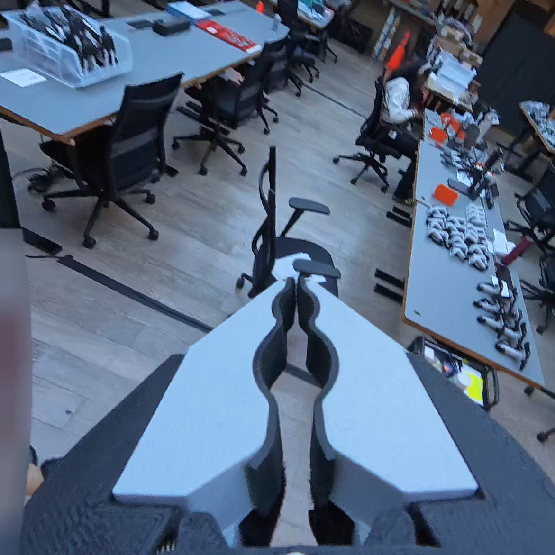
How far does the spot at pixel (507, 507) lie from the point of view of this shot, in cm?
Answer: 5.6 centimeters
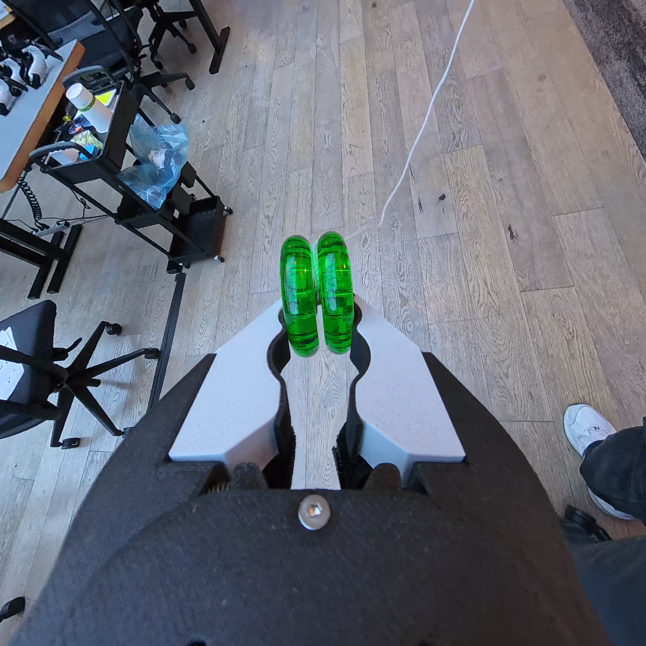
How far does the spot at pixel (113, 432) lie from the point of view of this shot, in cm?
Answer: 122.9 centimeters
